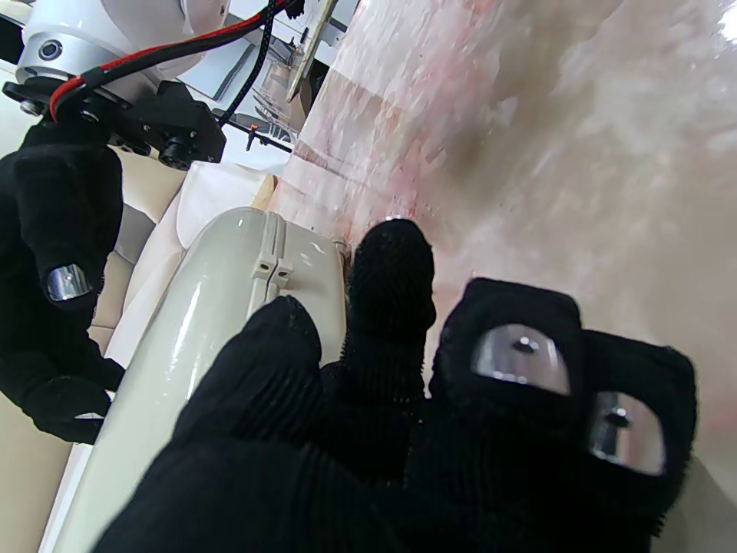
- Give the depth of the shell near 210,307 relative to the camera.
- 186 mm
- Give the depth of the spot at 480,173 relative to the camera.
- 203 mm
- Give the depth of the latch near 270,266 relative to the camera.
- 203 mm
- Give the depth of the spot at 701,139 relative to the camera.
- 117 mm
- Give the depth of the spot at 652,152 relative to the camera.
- 128 mm
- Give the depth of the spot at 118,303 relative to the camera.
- 647 mm
